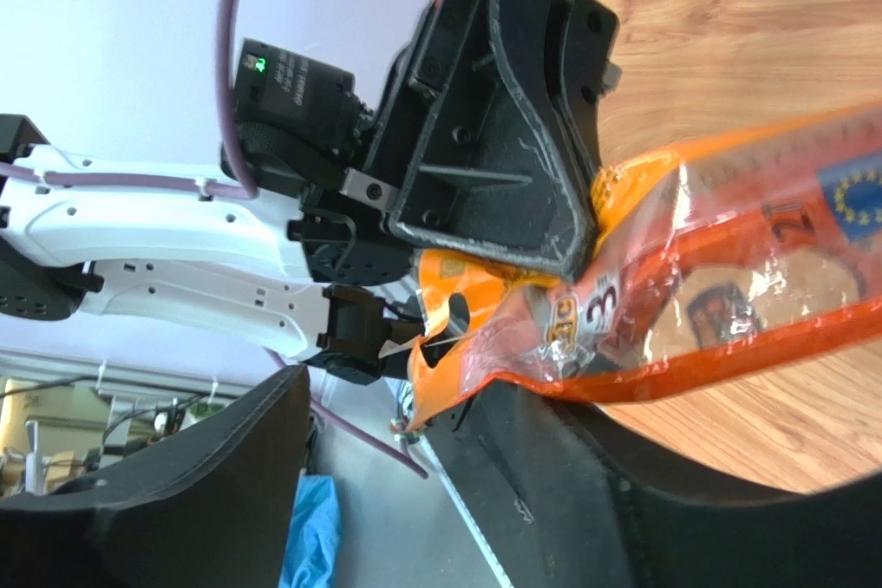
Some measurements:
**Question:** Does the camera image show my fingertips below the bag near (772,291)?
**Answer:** Yes.

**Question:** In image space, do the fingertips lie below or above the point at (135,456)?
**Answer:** Above.

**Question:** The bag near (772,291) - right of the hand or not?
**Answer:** Yes.

